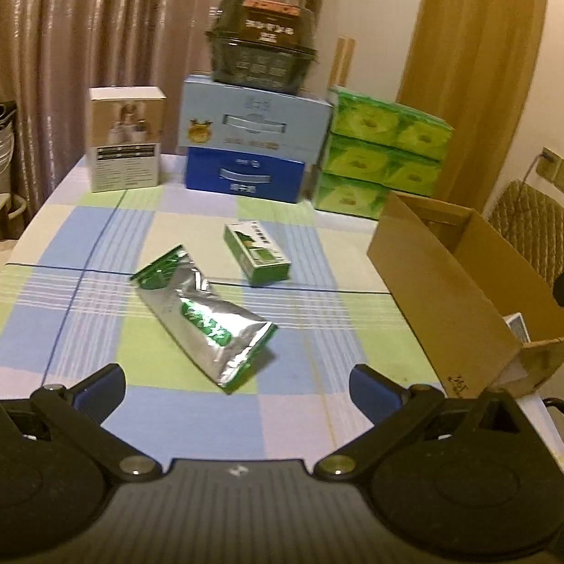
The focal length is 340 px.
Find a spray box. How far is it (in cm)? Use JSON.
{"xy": [255, 251], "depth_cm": 47.9}
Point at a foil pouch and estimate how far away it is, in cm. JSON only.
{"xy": [219, 334], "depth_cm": 34.6}
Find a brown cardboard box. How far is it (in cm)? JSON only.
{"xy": [448, 270], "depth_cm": 37.1}
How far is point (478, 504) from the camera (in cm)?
4.0
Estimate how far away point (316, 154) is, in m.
0.619
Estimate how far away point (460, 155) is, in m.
0.832
